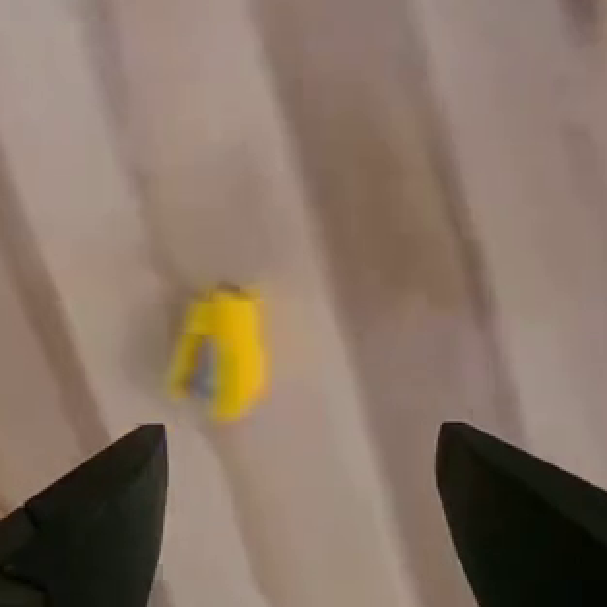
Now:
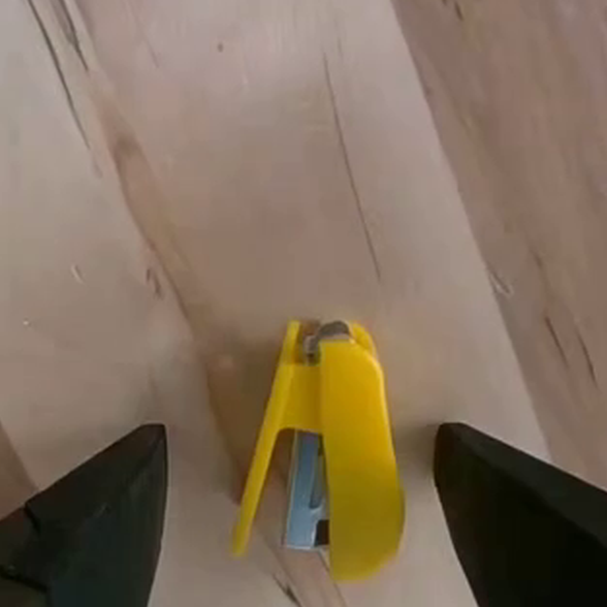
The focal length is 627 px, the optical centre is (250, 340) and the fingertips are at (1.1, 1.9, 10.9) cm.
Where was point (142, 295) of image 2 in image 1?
[144, 260]
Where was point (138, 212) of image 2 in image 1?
[147, 217]
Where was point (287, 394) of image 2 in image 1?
[200, 318]
